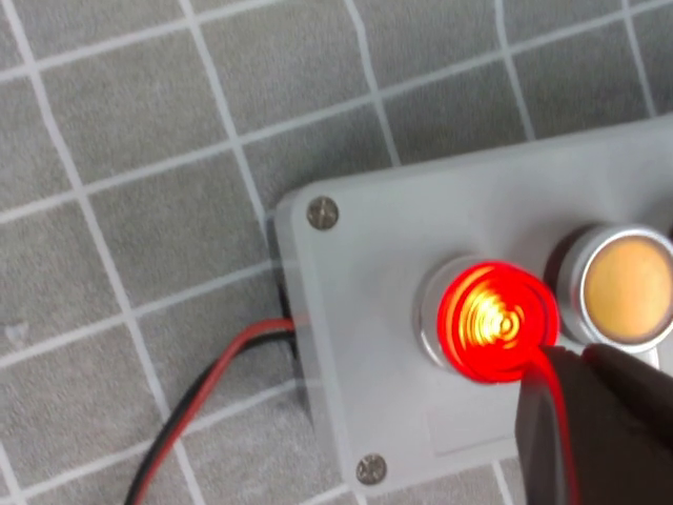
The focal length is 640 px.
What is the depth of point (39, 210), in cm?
18.9
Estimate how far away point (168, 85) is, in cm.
19.4
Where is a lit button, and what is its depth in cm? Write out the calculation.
Location: (494, 321)
Edges: (453, 365), (535, 278)
Size in pixels = √((535 - 453)² + (365 - 278)²) = 120 px
Actual size ≈ 2.4 cm
Distance from the camera = focal length · actual size / size in pixels = 640 · 2.4 / 120 = 12.8 cm
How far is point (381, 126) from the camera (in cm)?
20.7
